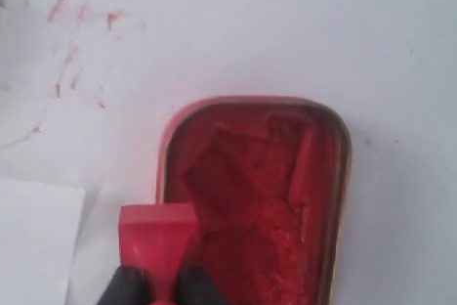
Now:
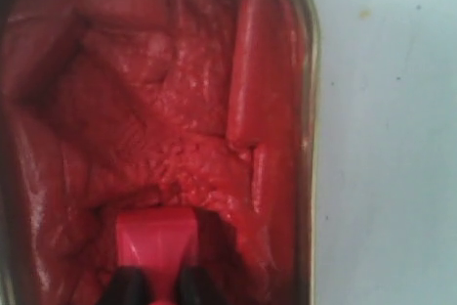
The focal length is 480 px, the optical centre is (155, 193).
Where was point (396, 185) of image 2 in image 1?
[375, 241]
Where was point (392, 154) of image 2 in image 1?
[374, 223]
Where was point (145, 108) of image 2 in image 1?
[245, 185]
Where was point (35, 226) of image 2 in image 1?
hidden
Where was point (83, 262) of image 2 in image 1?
hidden
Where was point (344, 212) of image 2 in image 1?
[344, 254]
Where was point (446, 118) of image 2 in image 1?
[406, 205]
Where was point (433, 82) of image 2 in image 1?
[401, 183]
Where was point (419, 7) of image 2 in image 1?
[398, 141]
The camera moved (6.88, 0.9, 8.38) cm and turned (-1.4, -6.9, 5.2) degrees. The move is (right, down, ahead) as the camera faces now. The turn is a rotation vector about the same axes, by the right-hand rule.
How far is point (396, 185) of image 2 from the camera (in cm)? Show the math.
Match in image 1: (375, 241)
Lens distortion: small
Without the rotation = (375, 241) rotated by (1.4, 6.9, -5.2) degrees = (452, 208)
Shift in x = 452 - 396 = 56 px
Pixels from centre = 452 - 155 = 297 px
Depth = (focal length * move right - pixels from centre * move ahead) / shift = (480 * 6.88 - 297 * 8.38) / 56 = (3302.4 - 2488.86) / 56 = 813.54 / 56 = 14.5 cm
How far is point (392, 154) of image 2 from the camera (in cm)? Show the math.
Match in image 1: (374, 223)
Lens distortion: small
Without the rotation = (374, 223) rotated by (1.4, 6.9, -5.2) degrees = (449, 189)
Shift in x = 449 - 392 = 57 px
Pixels from centre = 449 - 155 = 294 px
Depth = (focal length * move right - pixels from centre * move ahead) / shift = (480 * 6.88 - 294 * 8.38) / 57 = (3302.4 - 2463.72) / 57 = 838.68 / 57 = 14.7 cm
